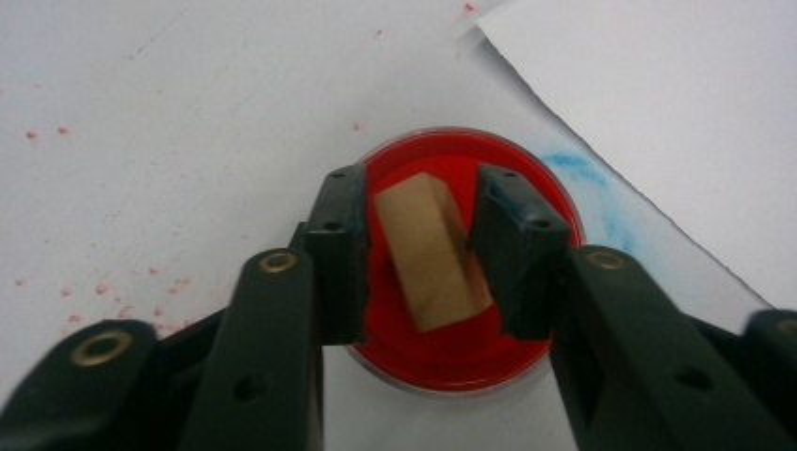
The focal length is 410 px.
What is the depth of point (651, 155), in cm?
13.2
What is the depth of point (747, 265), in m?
0.12
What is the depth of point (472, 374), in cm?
11.1
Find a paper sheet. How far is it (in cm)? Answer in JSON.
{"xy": [666, 76], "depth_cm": 13.6}
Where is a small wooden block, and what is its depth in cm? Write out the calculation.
Pixel: (444, 286)
Endpoints: (408, 179), (455, 320)
Apparent size = √((455 − 408)² + (320 − 179)²) = 149 px
True size ≈ 3.7 cm
Depth = focal length × true size ÷ apparent size = 410 × 3.7 ÷ 149 = 10.2 cm
